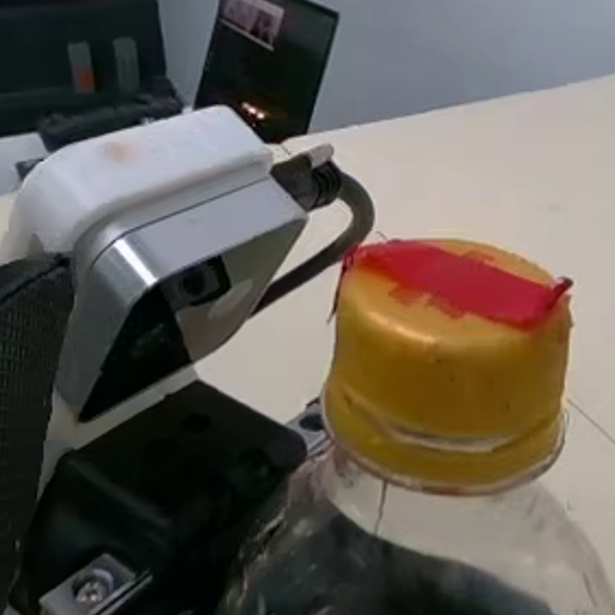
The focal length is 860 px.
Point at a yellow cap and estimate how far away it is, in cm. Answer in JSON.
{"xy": [445, 393], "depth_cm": 9.1}
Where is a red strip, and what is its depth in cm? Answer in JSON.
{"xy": [459, 282], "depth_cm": 9.1}
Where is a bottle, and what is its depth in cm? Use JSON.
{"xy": [415, 583], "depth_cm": 10.3}
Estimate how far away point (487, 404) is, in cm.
9.2
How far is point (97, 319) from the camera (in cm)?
13.6
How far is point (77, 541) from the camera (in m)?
0.155
